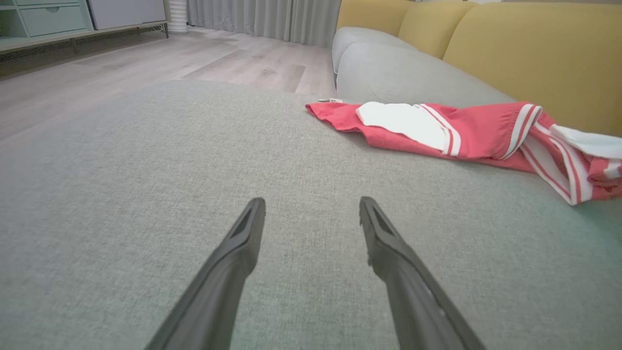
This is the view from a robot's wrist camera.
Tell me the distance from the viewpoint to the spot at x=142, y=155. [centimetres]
About 21.2 cm

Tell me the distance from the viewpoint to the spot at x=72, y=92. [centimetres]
About 113.1 cm

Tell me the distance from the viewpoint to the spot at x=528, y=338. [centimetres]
About 13.7 cm

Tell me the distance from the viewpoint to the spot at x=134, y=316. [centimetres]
About 12.2 cm

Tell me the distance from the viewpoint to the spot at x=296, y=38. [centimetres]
About 327.0 cm

